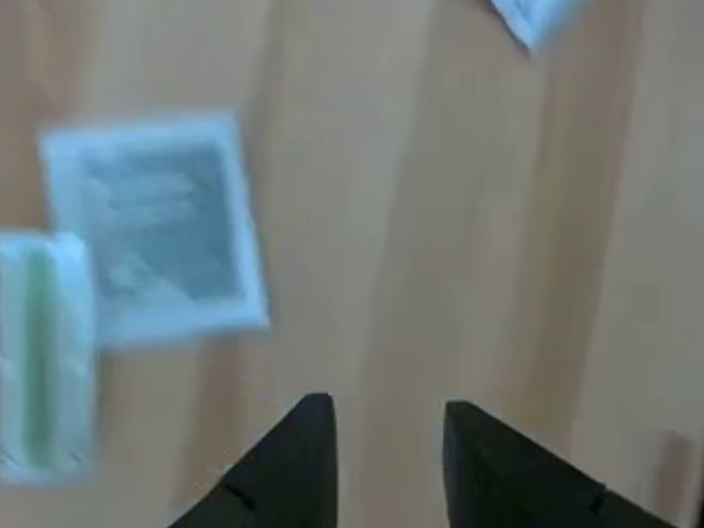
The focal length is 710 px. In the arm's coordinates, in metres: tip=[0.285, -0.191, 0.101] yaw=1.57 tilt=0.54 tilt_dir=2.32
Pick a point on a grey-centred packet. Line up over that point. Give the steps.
Grey-centred packet: at (159, 231)
Spot straight below the gripper: (239, 379)
Error right in the picture ≈ -0.022 m
Error up in the picture ≈ 0.040 m
Picture right, in the arm's axes = (cos(yaw), sin(yaw)) = (cos(1.57), sin(1.57)) = (0.001, 1.000)
Picture up, in the arm's axes = (-sin(yaw), cos(yaw)) = (-1.000, 0.001)
Move = error right × picture right + error up × picture up = -0.022 × (0.001, 1.000) + 0.040 × (-1.000, 0.001) = (-0.040, -0.022) m
New position = tip + move = (0.285, -0.191) + (-0.040, -0.022) = (0.245, -0.213) m
Length of the move = √((-0.040)² + (-0.022)²) = 0.046 m
Lined up before moving (within 0.02 m)? 0.046 ≥ 0.02, so no
